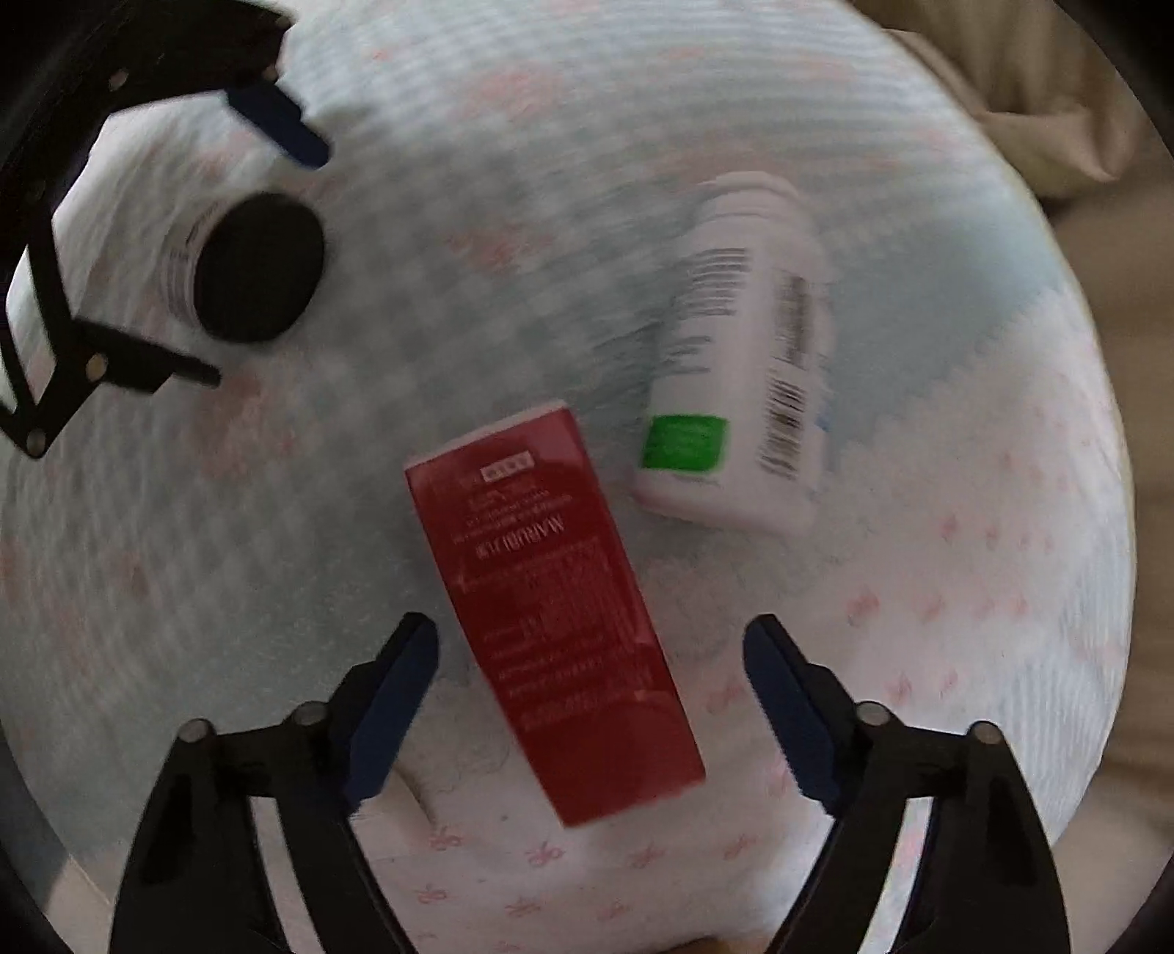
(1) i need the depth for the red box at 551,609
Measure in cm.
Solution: About 9.9 cm.
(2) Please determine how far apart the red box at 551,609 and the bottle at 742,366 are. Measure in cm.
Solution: My estimate is 7.1 cm.
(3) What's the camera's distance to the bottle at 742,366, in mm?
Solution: Its depth is about 98 mm.
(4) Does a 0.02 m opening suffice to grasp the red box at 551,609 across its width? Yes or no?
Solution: No
